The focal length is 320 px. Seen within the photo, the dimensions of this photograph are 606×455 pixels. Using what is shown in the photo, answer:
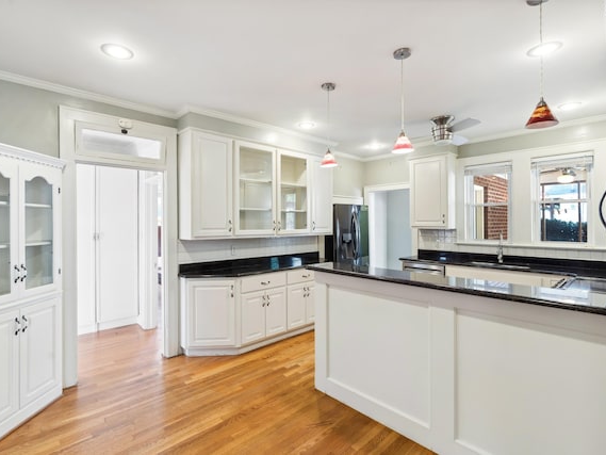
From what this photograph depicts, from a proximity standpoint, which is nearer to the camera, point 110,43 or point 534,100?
point 110,43

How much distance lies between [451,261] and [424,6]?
3614mm

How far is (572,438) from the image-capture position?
1.59 meters

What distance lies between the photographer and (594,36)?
215cm

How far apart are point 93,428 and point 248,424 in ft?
3.62

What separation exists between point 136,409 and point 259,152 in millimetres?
3002

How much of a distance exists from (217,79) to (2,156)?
5.46ft

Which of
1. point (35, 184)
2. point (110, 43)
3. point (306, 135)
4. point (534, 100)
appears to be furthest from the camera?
point (306, 135)

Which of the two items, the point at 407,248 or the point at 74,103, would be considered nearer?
the point at 74,103

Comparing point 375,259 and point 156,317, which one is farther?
point 375,259

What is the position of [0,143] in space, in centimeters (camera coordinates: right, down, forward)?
(-220, -61, 225)

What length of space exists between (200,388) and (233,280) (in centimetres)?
113

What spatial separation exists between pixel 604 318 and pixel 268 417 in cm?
213

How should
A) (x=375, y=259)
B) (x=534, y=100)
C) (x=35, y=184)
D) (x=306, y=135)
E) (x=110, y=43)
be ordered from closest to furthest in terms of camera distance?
(x=110, y=43) < (x=35, y=184) < (x=534, y=100) < (x=306, y=135) < (x=375, y=259)

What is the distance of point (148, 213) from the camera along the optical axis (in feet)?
14.8

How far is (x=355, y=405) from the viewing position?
2.50 metres

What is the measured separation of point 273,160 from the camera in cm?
413

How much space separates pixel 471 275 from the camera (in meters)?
4.18

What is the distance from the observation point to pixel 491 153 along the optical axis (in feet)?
14.8

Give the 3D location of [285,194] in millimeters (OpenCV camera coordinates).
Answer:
(-246, -464, 4490)

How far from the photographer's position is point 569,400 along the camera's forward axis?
160 centimetres

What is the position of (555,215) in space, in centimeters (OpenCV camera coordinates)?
(319, -15, 418)

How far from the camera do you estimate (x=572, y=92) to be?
3.08 meters
